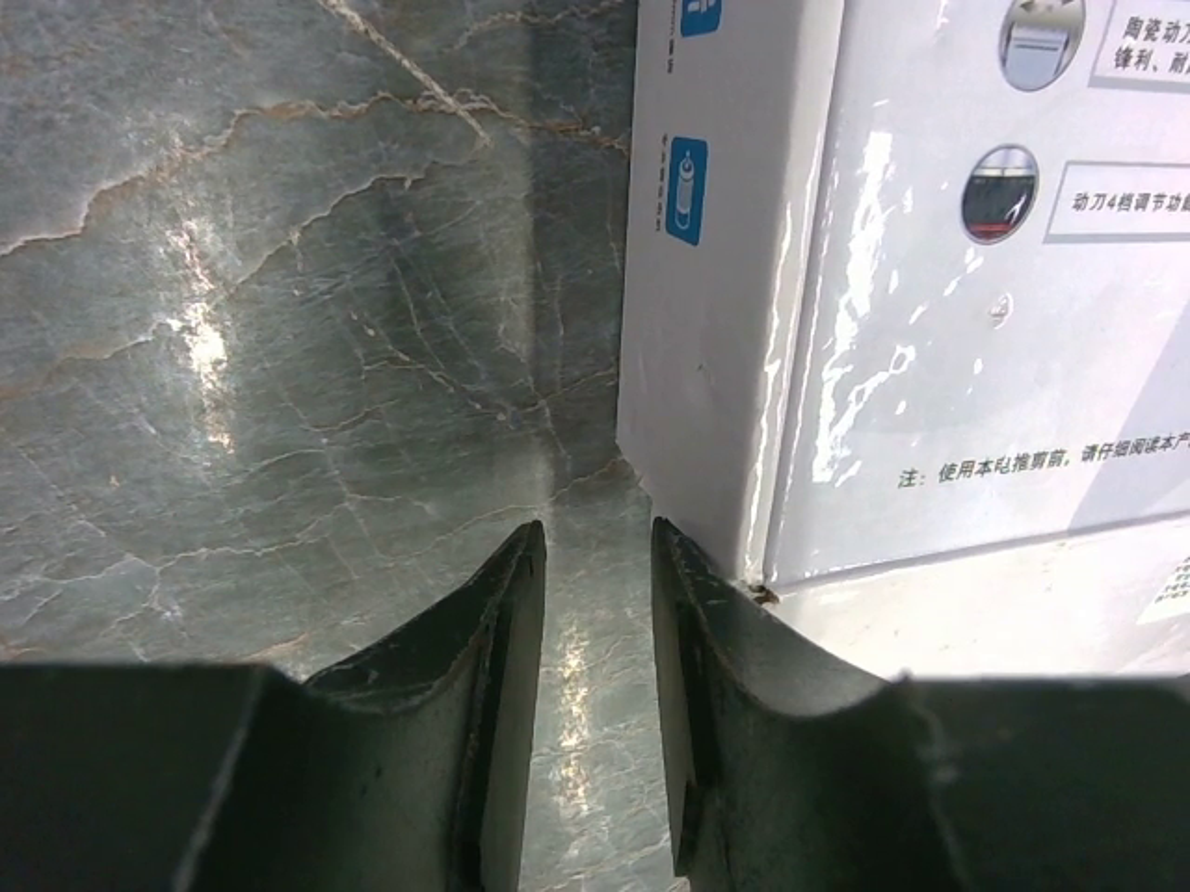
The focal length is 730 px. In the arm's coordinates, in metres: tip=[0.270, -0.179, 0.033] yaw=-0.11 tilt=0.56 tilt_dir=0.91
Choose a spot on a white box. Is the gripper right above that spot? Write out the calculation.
White box: pixel (906, 320)
Where the gripper would land: (565, 488)
Offset right in the image ≈ 0.035 m
Offset up in the image ≈ 0.051 m
Image right, in the arm's axes = (cos(yaw), sin(yaw)) = (cos(-0.11), sin(-0.11)) = (0.994, -0.110)
Image up, in the arm's axes = (-sin(yaw), cos(yaw)) = (0.110, 0.994)
Move = offset right × image right + offset up × image up = 0.035 × (0.994, -0.110) + 0.051 × (0.110, 0.994) = (0.040, 0.047) m
Target = tip + move = (0.270, -0.179) + (0.040, 0.047) = (0.310, -0.132) m
Length of the move = √(0.040² + 0.047²) = 0.062 m
Lined up (within 0.02 m)? 0.062 ≥ 0.02, so no
